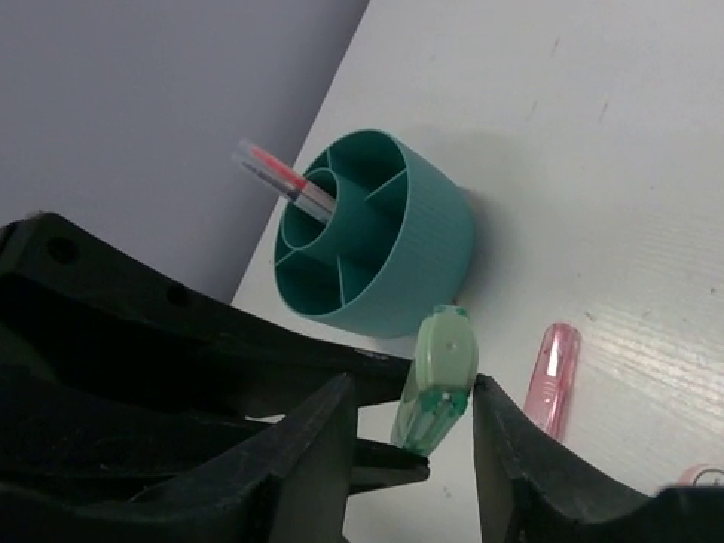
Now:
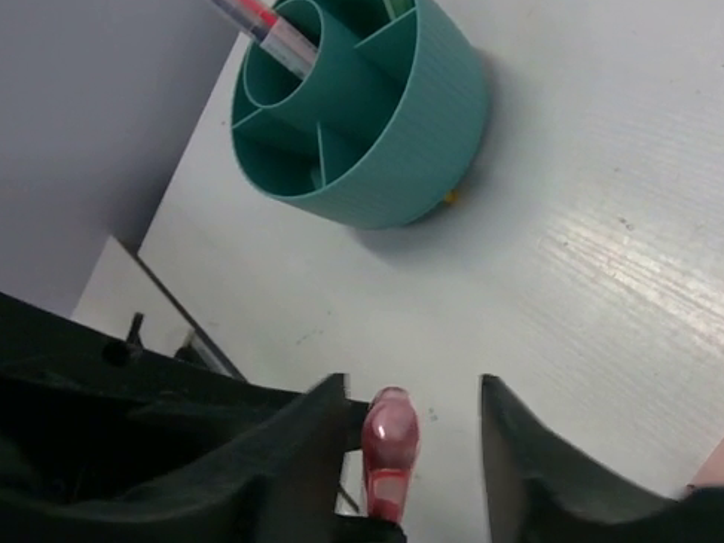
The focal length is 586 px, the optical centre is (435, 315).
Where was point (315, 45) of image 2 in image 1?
[334, 200]
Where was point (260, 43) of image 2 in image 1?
[294, 202]
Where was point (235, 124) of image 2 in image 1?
[276, 262]
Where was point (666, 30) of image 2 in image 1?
[606, 165]
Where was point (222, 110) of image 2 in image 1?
[267, 253]
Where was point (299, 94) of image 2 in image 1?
[323, 237]
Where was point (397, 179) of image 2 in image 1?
[402, 295]
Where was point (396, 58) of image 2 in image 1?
[397, 204]
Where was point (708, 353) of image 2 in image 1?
[663, 417]
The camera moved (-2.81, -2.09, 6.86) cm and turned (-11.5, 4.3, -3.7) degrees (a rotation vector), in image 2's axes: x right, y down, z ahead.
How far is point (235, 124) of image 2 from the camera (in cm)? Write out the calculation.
Same point in image 1: (276, 262)
Lens distortion: small
Corrected for the turn = (276, 262) rotated by (11.5, -4.3, 3.7) degrees = (228, 124)
Parallax in x = 228 - 235 = -7 px, too small to triangulate
Estimated depth ≈ 36.6 cm
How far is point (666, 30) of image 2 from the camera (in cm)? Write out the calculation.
Same point in image 1: (606, 165)
Lens distortion: small
Corrected for the turn = (606, 165) rotated by (11.5, -4.3, 3.7) degrees = (583, 47)
Parallax in x = 583 - 666 = -83 px
Pixels from centre = 583 - 435 = 148 px
Depth = (focal length * move right - pixels from centre * move ahead) / parallax = (586 * (-2.81) - 148 * 6.86) / (-83) = (-1646.66 - 1015.28) / (-83) = -2661.94 / (-83) = 32.1 cm
